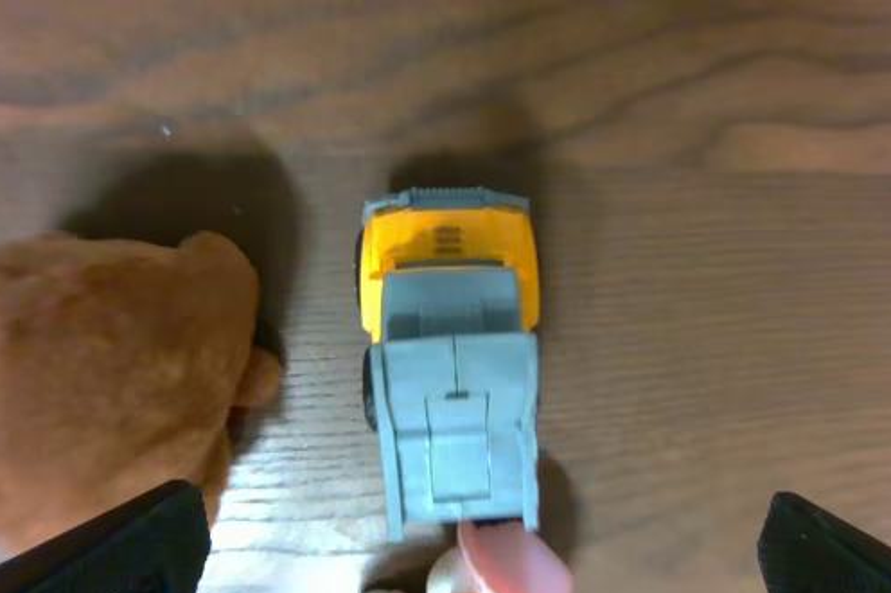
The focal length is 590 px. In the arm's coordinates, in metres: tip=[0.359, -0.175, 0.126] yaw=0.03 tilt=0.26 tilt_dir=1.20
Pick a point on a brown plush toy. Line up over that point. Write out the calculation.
Brown plush toy: pixel (76, 396)
Where the gripper would land: (450, 401)
Offset right in the image ≈ -0.095 m
Offset up in the image ≈ 0.006 m
Image right, in the arm's axes = (cos(yaw), sin(yaw)) = (cos(0.03), sin(0.03)) = (1.000, 0.030)
Image up, in the arm's axes = (-sin(yaw), cos(yaw)) = (-0.030, 1.000)
Move = offset right × image right + offset up × image up = -0.095 × (1.000, 0.030) + 0.006 × (-0.030, 1.000) = (-0.095, 0.003) m
New position = tip + move = (0.359, -0.175) + (-0.095, 0.003) = (0.264, -0.172) m
Distance to move = √((-0.095)² + 0.003²) = 0.095 m
Lined up before the move (within 0.02 m)? 0.095 ≥ 0.02, so no
